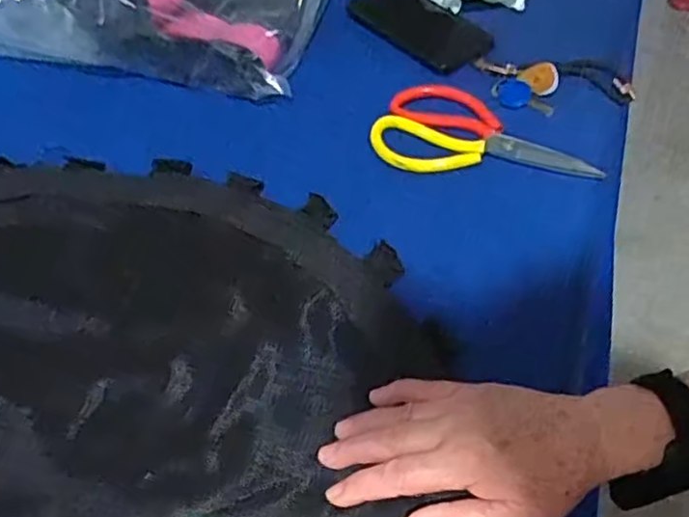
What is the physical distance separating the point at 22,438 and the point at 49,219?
0.690ft

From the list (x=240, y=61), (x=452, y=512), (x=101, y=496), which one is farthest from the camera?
(x=240, y=61)

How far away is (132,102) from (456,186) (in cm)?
35.0

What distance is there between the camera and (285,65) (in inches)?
28.06

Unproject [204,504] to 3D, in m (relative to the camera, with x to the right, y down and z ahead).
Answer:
(-0.087, 0.160, 0.459)

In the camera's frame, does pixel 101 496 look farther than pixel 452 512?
Yes

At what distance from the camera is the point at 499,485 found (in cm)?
39.7

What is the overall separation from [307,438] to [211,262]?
181mm

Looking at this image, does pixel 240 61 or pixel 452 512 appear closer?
pixel 452 512

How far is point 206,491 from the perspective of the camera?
0.47 m

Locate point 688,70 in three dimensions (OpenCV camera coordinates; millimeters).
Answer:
(928, -503, 1794)

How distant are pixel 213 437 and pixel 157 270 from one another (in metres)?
0.17

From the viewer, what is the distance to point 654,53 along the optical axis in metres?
1.88

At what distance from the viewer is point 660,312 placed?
1.32 m

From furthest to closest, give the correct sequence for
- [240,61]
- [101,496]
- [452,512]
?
[240,61] → [101,496] → [452,512]

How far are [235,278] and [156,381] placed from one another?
0.327 ft

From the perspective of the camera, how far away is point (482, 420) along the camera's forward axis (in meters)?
0.42

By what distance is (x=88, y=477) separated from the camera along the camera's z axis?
48.6 cm

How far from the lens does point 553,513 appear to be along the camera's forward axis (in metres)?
0.39

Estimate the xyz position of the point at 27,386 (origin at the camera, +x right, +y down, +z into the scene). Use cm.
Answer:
(-22.4, 9.5, 54.4)

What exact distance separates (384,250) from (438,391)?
143 millimetres

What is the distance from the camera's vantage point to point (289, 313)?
0.55 m

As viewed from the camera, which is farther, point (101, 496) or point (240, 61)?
point (240, 61)
